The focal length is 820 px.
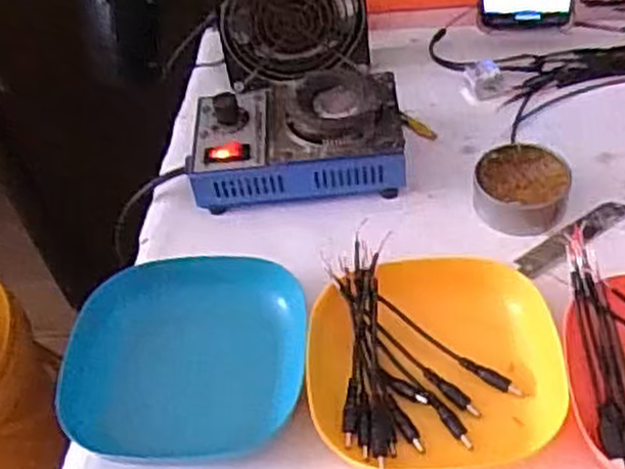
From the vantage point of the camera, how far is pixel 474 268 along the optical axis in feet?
1.639

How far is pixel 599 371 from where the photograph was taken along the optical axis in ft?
1.454

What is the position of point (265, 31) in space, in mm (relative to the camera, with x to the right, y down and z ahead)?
(-37, -162, 650)

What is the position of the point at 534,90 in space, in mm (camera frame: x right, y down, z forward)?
(176, -114, 641)

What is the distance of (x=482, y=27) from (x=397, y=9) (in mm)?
87

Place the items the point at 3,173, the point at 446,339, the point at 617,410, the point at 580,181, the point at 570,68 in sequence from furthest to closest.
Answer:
the point at 3,173
the point at 570,68
the point at 580,181
the point at 446,339
the point at 617,410

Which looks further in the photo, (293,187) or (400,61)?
(400,61)

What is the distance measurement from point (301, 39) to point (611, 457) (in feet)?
1.329

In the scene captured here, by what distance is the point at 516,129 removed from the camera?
616 millimetres

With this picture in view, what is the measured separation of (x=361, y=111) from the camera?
567mm

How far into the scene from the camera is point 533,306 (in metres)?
0.483

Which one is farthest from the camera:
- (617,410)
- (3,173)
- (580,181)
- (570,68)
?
(3,173)

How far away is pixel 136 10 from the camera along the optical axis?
31.04 inches

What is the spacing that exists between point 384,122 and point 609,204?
0.164 meters

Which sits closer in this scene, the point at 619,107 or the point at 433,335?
the point at 433,335

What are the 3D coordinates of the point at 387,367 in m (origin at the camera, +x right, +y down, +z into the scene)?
(0.043, 0.076, 0.468)

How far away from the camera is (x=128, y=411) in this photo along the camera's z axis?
0.465 metres

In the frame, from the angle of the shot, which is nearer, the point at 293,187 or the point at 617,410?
the point at 617,410

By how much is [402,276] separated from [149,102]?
429 mm

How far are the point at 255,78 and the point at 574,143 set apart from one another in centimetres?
26.1

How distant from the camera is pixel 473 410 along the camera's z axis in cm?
45.3

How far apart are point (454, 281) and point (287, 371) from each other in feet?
0.377

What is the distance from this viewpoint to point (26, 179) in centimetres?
103.3
